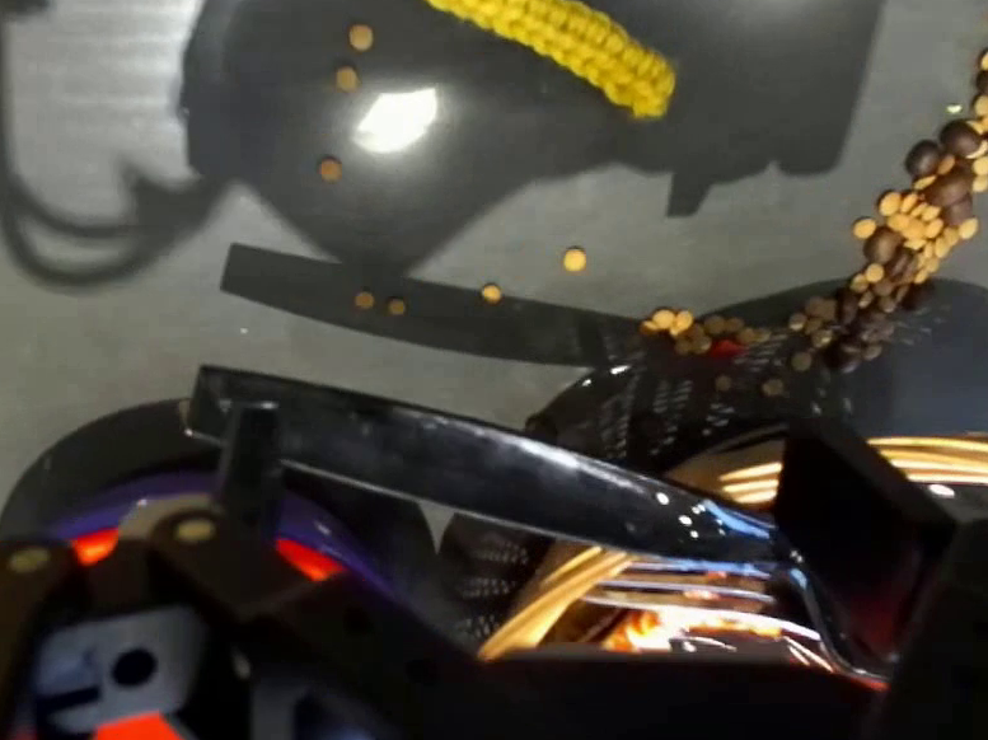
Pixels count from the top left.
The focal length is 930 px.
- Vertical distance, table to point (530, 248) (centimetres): 0.0
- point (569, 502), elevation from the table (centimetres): 7.1
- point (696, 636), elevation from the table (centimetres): 4.8
